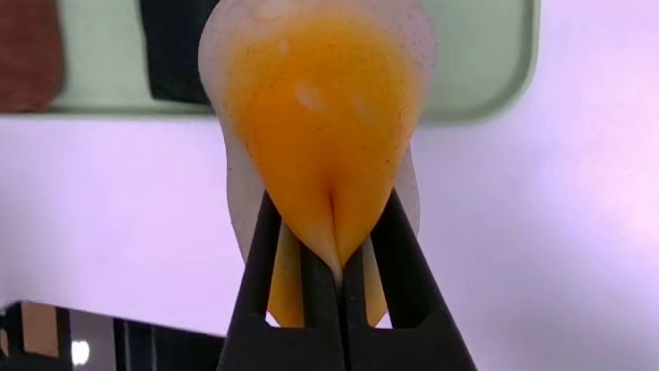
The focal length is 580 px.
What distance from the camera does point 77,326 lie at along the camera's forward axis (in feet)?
1.403

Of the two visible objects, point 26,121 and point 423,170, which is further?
point 26,121

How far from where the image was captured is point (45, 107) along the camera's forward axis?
357mm

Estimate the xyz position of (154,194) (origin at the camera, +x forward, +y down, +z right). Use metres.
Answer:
(0.376, 0.006, -0.117)

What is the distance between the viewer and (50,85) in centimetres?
35.5

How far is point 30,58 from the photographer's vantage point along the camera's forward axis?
0.346m

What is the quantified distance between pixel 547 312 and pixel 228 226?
0.188m

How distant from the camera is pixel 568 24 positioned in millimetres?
288

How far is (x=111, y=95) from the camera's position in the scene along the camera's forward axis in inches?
14.65

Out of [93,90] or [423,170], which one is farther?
[93,90]

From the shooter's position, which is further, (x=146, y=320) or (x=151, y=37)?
(x=146, y=320)

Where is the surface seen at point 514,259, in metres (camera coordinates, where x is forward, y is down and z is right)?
(0.315, 0.039, 0.095)

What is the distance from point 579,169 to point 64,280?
34.8 cm

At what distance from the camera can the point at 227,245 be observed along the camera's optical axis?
1.203ft

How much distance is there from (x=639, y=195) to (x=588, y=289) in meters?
0.053

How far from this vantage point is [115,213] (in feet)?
1.276

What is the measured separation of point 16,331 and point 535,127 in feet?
1.371
